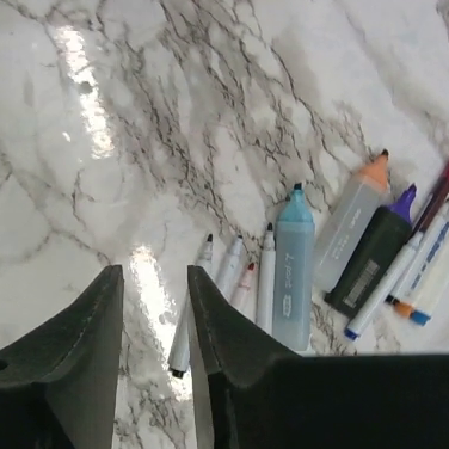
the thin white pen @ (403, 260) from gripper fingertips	22.0cm
